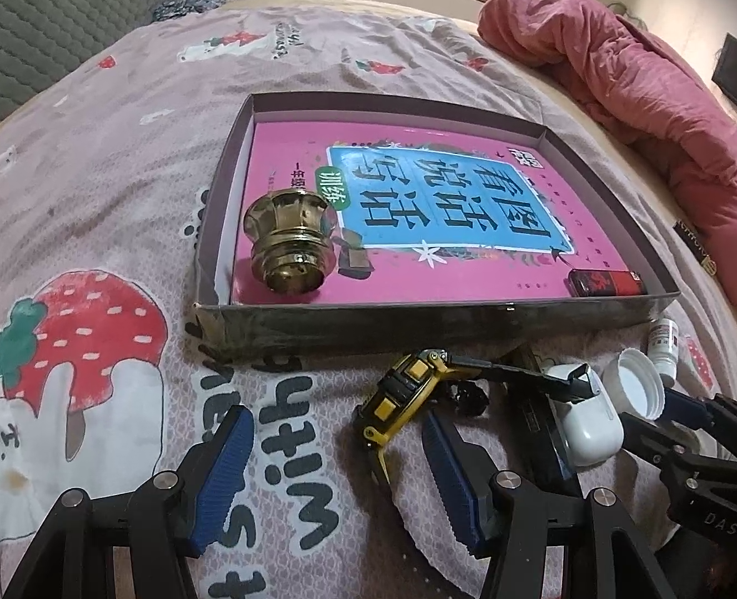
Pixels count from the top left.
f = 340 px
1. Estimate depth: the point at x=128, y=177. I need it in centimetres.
19.3 cm
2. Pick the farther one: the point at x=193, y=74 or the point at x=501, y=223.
the point at x=193, y=74
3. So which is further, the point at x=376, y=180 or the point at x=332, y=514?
the point at x=376, y=180
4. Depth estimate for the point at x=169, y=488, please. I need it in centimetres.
6.2 cm
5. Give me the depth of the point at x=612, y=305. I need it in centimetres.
16.0 cm
